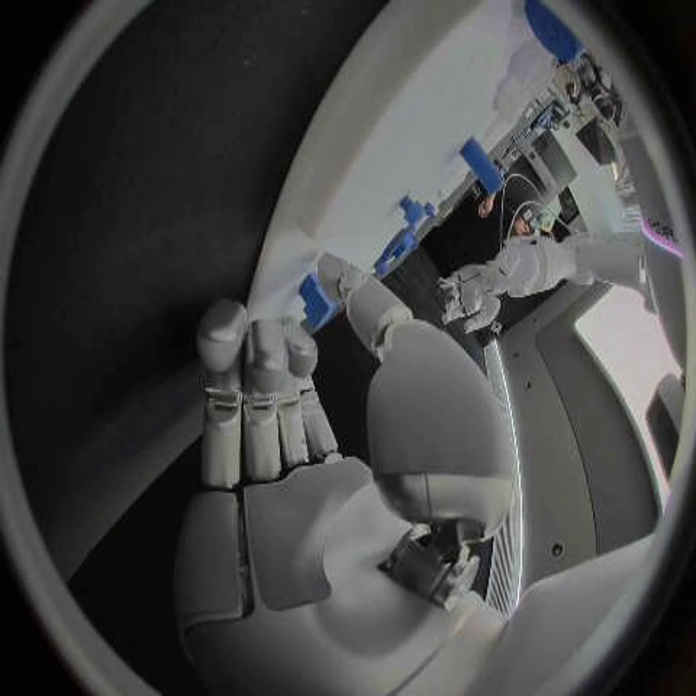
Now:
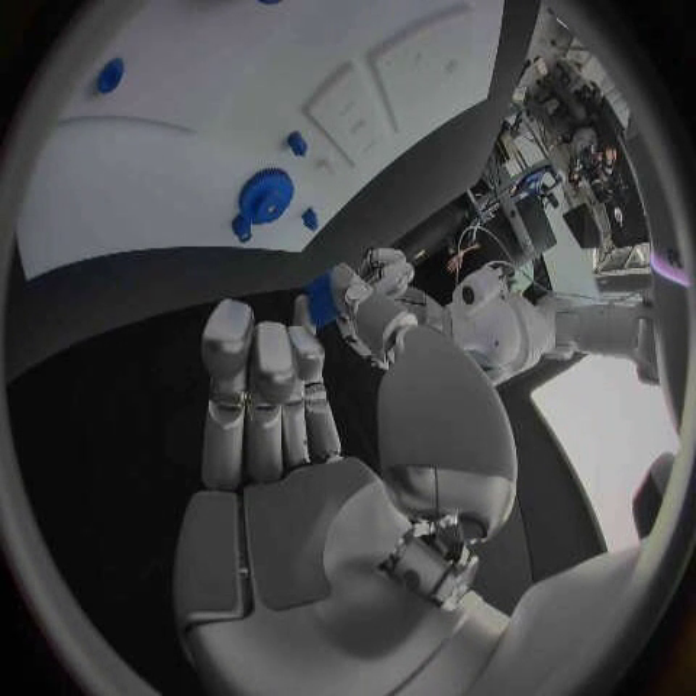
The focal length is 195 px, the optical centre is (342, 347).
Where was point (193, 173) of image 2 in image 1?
[376, 246]
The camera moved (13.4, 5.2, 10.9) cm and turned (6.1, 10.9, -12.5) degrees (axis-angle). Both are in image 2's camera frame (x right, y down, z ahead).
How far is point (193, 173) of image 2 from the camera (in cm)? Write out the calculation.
Match in image 1: (376, 246)
Lens distortion: too large to triangulate
Depth by eye ≈ 10.5 cm
